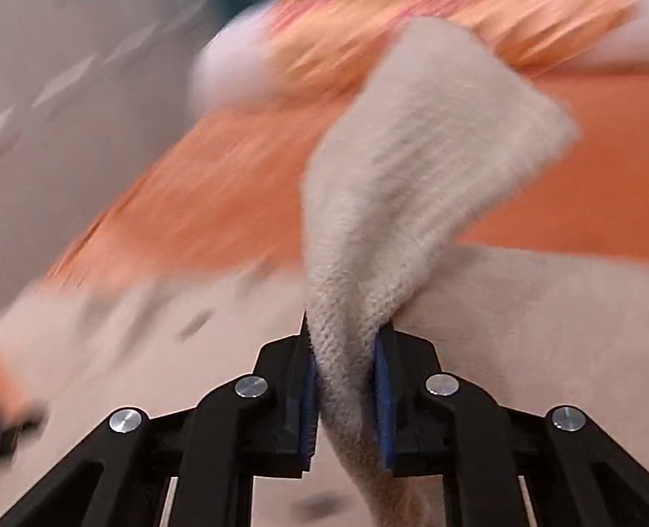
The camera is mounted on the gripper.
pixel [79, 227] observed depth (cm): 129.8
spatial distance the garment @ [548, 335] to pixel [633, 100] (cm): 43.2
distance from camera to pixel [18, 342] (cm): 48.7
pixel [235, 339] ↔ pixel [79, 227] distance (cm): 123.8
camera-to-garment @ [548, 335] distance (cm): 23.8
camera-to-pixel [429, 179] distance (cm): 11.9
